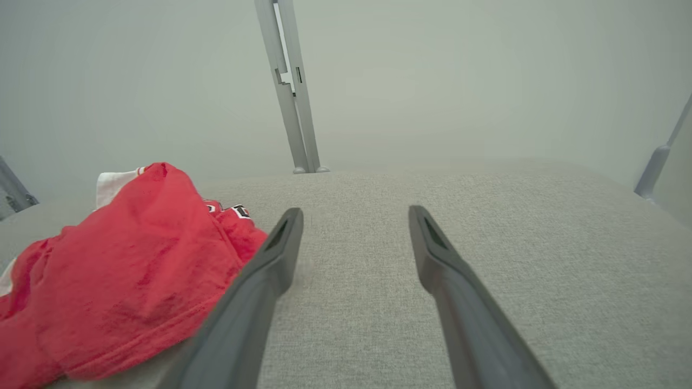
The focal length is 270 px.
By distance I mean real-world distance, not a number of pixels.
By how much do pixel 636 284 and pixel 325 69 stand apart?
2.054 feet

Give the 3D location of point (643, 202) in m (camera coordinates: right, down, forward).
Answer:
(0.363, 0.011, 0.309)

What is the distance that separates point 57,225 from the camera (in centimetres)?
38.9

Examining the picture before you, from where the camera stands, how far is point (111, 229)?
0.196 meters

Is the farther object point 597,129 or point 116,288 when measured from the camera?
point 597,129

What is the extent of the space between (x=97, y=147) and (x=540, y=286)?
1090 millimetres

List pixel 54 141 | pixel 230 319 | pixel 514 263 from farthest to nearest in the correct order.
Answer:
pixel 54 141 → pixel 514 263 → pixel 230 319

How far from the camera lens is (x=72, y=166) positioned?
814mm

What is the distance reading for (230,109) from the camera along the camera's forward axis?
0.696m

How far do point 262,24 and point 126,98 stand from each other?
16.95 inches

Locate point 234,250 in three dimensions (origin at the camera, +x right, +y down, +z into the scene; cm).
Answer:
(-8.8, 4.5, 20.8)

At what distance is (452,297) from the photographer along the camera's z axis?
0.071 metres

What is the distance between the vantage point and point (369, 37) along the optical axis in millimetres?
582

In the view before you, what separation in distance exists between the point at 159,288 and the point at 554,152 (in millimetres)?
866

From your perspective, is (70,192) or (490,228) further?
(70,192)

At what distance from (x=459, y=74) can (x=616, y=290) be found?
535 mm

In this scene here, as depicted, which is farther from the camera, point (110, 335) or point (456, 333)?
point (110, 335)

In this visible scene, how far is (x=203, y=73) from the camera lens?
2.136 ft

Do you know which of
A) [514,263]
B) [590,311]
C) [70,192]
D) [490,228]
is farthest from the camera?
[70,192]

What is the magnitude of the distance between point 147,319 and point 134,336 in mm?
15

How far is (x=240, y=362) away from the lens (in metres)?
0.056

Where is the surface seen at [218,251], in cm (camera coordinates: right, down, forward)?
(-9.7, 4.4, 20.1)

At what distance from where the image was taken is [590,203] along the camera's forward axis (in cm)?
31.1
